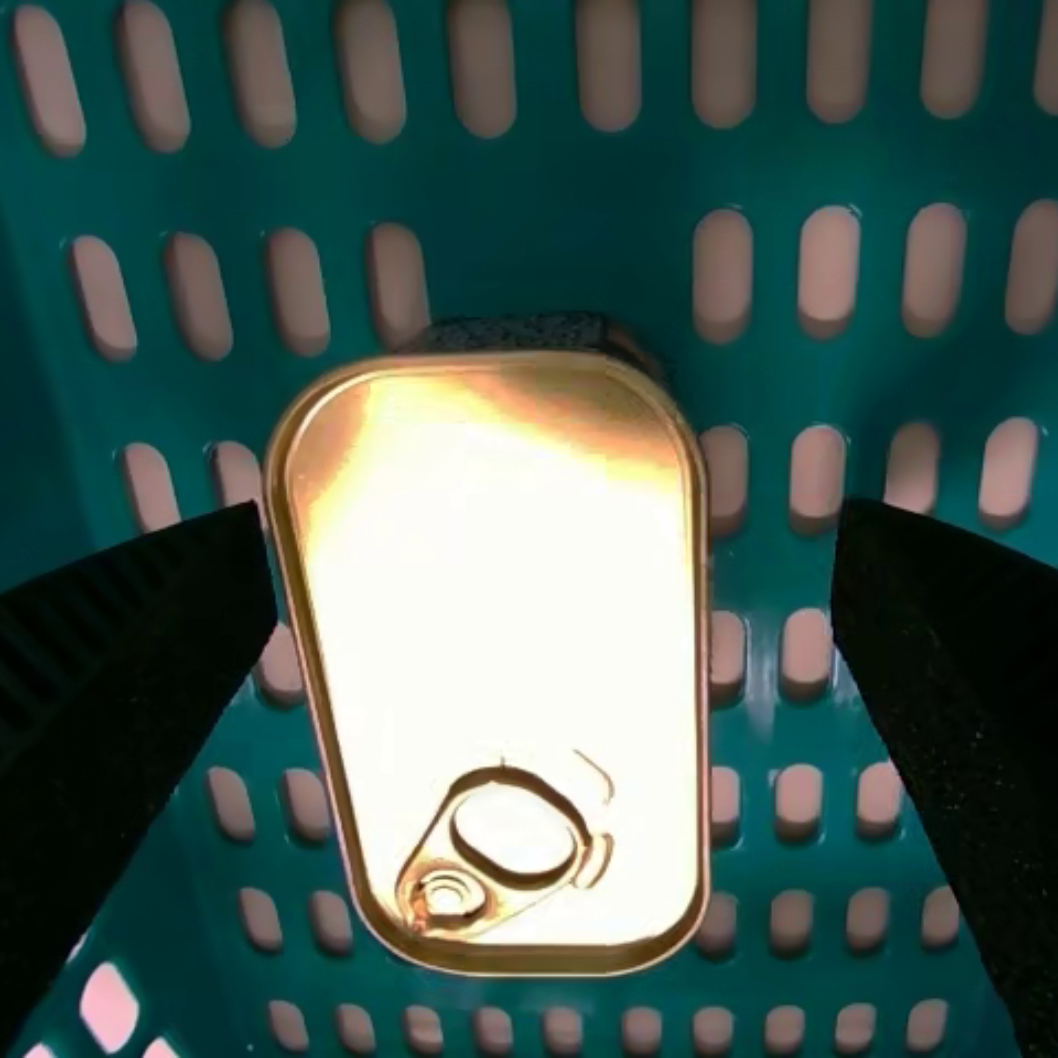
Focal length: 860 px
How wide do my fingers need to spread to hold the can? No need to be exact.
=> 6 centimeters
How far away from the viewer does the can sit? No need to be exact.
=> 12 centimeters
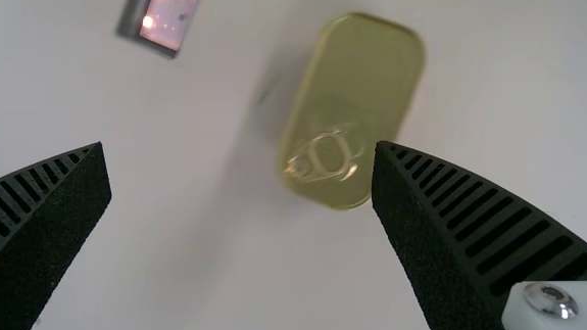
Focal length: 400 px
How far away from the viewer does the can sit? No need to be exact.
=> 21 centimeters
